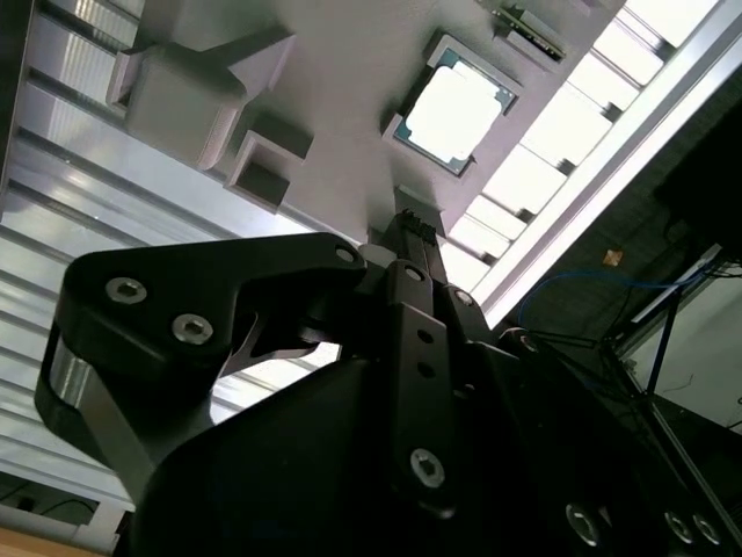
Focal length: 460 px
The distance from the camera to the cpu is 26 cm.
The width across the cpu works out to 4 cm.
